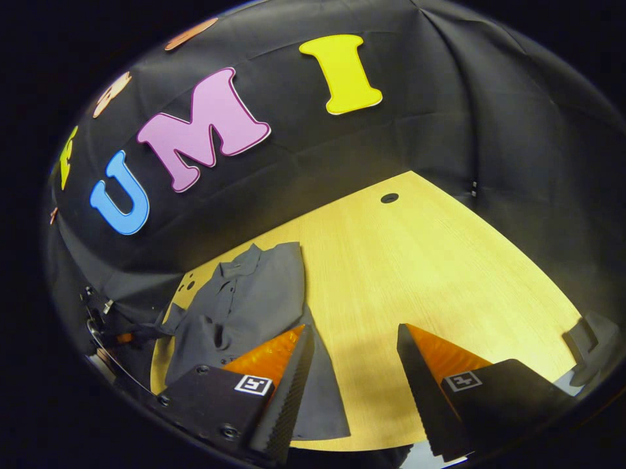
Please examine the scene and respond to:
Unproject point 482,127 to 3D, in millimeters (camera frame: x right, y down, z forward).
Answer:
(477, -373, 387)

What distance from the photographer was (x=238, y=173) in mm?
569

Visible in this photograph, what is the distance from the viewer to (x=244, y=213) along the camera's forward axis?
688mm

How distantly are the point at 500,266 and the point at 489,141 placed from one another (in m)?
0.457

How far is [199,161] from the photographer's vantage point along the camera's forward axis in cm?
50.9

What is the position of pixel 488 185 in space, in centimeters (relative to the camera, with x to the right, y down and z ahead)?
(55.0, -19.0, 47.8)

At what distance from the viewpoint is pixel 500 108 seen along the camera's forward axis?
0.924ft

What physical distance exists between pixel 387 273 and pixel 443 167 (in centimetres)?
50.1

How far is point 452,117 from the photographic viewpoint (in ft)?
1.439

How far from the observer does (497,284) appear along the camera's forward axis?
0.222 metres

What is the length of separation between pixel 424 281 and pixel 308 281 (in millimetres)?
246

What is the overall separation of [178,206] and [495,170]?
101.7 centimetres

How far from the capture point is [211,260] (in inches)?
33.02

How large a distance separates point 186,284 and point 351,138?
3.077ft

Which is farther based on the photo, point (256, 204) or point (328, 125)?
point (256, 204)

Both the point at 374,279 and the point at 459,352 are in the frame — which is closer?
the point at 459,352

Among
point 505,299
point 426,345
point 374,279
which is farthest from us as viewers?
point 374,279

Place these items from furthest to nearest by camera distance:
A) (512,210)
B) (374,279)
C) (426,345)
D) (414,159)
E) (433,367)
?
1. (414,159)
2. (512,210)
3. (374,279)
4. (426,345)
5. (433,367)

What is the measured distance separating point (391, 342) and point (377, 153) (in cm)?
58.2

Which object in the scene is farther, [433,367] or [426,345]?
[426,345]

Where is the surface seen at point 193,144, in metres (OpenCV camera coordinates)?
(-0.347, -0.278, 0.466)

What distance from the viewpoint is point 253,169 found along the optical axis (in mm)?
569

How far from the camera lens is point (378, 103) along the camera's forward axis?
45.4cm
